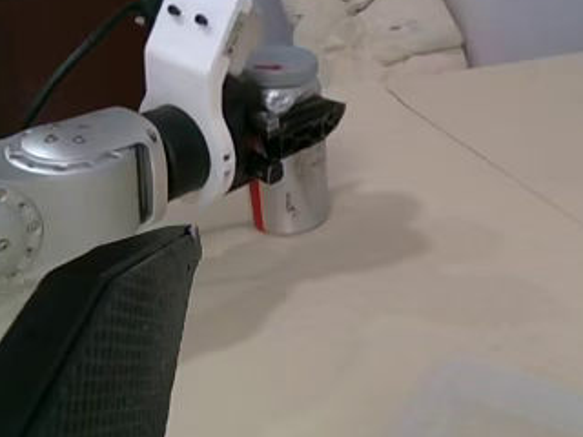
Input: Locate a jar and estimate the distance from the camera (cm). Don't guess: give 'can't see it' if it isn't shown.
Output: column 296, row 184, 46.0cm
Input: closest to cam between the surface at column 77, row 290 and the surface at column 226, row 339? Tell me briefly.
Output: The surface at column 77, row 290 is in front.
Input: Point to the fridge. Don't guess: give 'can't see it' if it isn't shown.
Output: can't see it
